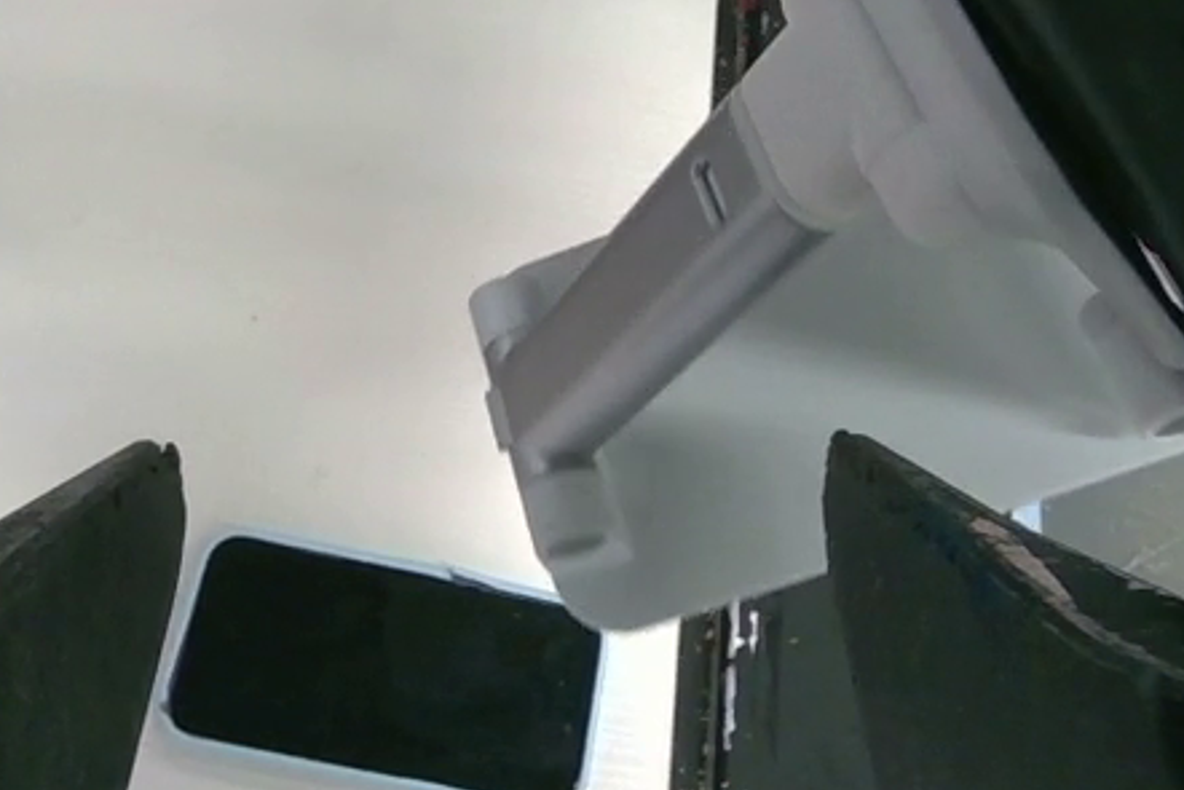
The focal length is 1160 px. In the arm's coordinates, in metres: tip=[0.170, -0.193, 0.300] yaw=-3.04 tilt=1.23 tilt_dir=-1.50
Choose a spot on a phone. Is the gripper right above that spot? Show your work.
Phone: at (373, 668)
Going straight down, the gripper lands at: (490, 483)
Gap right in the image ≈ -0.021 m
Gap up in the image ≈ -0.012 m
Image right, in the arm's axes = (cos(yaw), sin(yaw)) = (cos(-3.04), sin(-3.04)) = (-0.995, -0.101)
Image up, in the arm's axes = (-sin(yaw), cos(yaw)) = (0.101, -0.995)
Move = gap right × image right + gap up × image up = -0.021 × (-0.995, -0.101) + (-0.012) × (0.101, -0.995) = (0.020, 0.014) m
New position = tip + move = (0.170, -0.193) + (0.020, 0.014) = (0.190, -0.179) m
Length of the move = √(0.020² + 0.014²) = 0.024 m
Lined up (within 0.02 m)? 0.024 ≥ 0.02, so no
